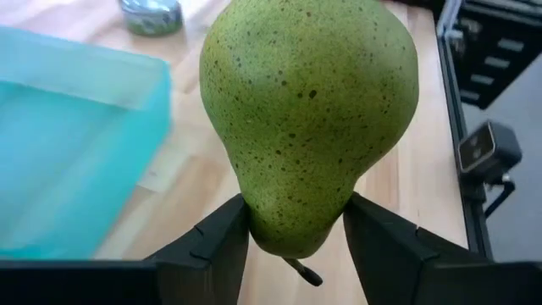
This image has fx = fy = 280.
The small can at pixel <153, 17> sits 15.0 inches from the gripper's fingertips.
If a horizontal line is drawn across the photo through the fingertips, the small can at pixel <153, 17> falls above it.
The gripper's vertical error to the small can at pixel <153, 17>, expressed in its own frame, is 4.2 inches up.
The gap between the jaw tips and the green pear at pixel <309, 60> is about 2.4 inches.
